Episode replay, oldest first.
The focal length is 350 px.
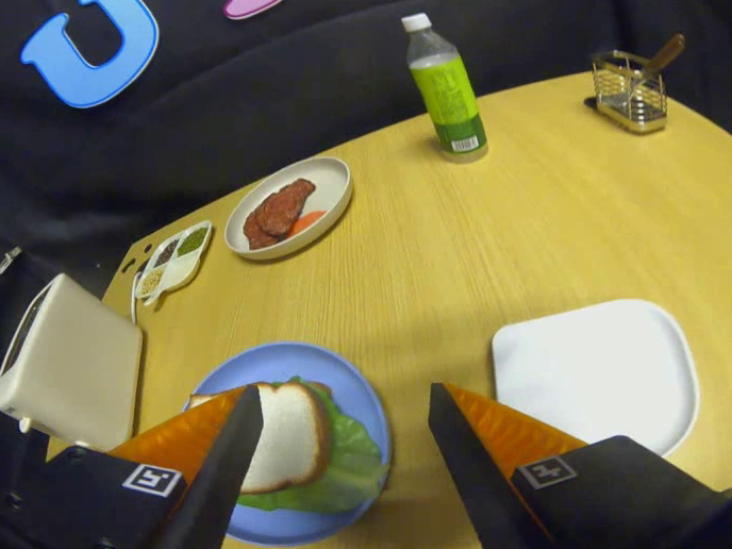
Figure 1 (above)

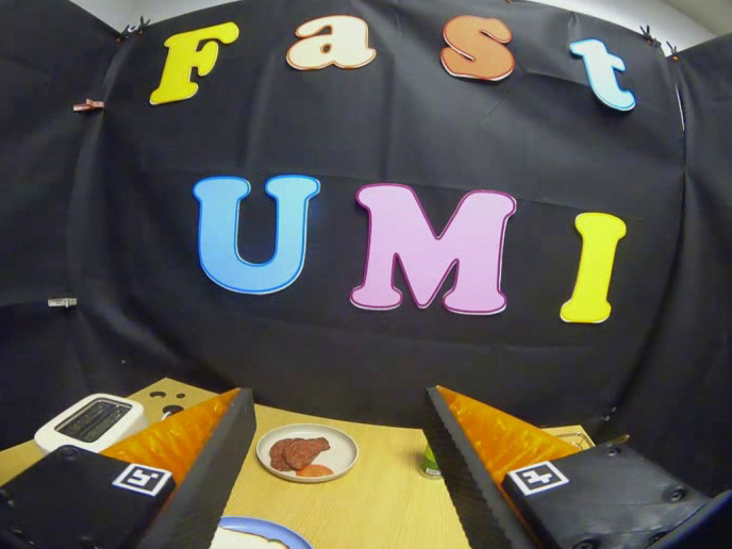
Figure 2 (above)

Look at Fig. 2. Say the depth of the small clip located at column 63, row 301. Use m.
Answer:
0.807 m from the camera.
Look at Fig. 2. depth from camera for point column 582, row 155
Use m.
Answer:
Around 0.690 m.
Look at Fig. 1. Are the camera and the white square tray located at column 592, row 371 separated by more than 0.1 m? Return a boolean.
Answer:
true
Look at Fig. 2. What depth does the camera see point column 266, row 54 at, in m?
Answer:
Roughly 0.768 m.
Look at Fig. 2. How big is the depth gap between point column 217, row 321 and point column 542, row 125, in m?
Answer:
Close to 0.155 m.
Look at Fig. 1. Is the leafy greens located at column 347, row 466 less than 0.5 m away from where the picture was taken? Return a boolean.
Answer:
true
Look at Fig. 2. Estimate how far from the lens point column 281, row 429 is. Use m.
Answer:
0.663 m from the camera.
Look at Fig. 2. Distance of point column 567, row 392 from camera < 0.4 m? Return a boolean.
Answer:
false
